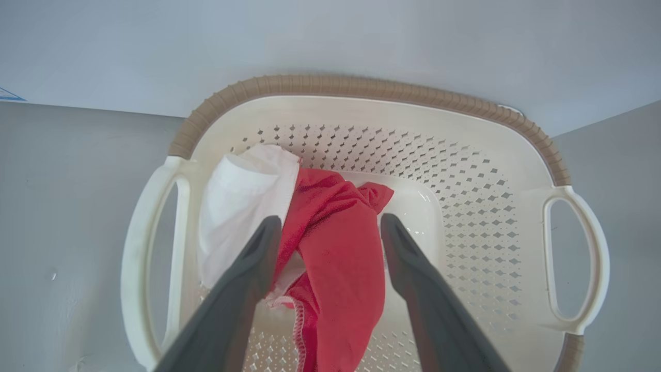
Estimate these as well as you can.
How far is the surface at x=88, y=55 from me, looking through this camera?
(A) 0.292 meters (B) 0.166 meters (C) 0.513 meters
Answer:
B
Please tell me the depth of the surface at x=536, y=208 as seen from the camera.
(A) 0.178 meters (B) 0.089 meters
Answer:
A
Please report the distance between the lens and the surface at x=573, y=47.
(A) 0.286 meters (B) 0.150 meters
Answer:
B
What distance separates the surface at x=347, y=53 from the camera?
(A) 0.347 meters (B) 0.724 meters (C) 0.080 meters (D) 0.167 meters
Answer:
D
distance from camera to the surface at x=271, y=21?
(A) 0.292 meters (B) 0.140 meters (C) 0.067 meters (D) 0.610 meters
Answer:
B
what depth is the surface at x=162, y=50 at
(A) 0.339 meters (B) 0.165 meters
Answer:
B
From the camera's point of view, is the surface at x=536, y=279 more than 0.3 meters away?
(A) No (B) Yes
Answer:
A
What's the distance between the surface at x=162, y=50 and the surface at x=347, y=53?
(A) 0.405 meters (B) 0.126 meters (C) 0.726 meters (D) 0.226 meters
Answer:
B
